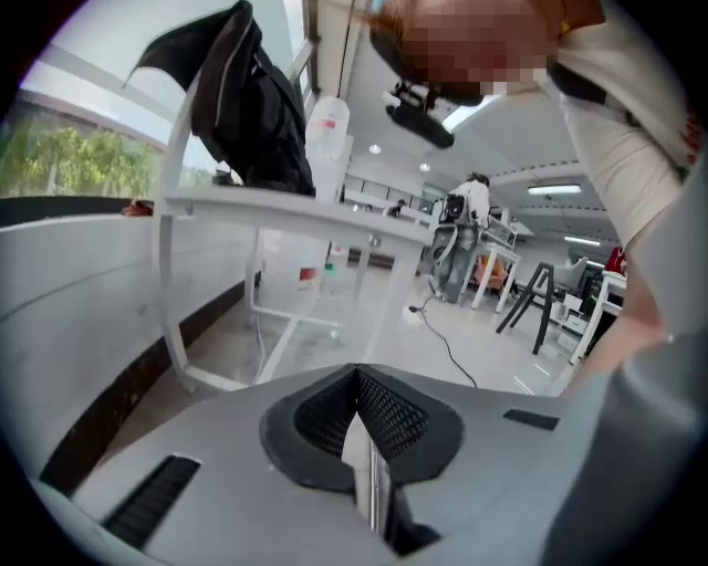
- What depth does the camera see pixel column 336, row 187 at?
- ~90.8 cm.
- what is distance between pixel column 460, row 237 and pixel column 472, row 150
- ~266.7 cm.
- distance camera pixel column 460, row 237
- ~144.3 cm.
